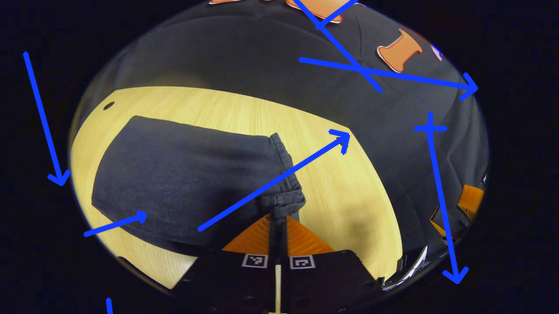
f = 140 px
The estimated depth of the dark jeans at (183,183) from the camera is 0.150 m.
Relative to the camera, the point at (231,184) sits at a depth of 0.181 m.
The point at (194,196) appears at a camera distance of 0.147 m.
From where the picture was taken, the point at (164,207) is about 0.116 m away.
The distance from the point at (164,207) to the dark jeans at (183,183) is 0.047 m.
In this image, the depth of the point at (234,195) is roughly 0.172 m.
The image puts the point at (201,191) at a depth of 0.156 m.
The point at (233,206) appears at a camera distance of 0.161 m.
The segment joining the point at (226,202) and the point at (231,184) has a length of 0.030 m.
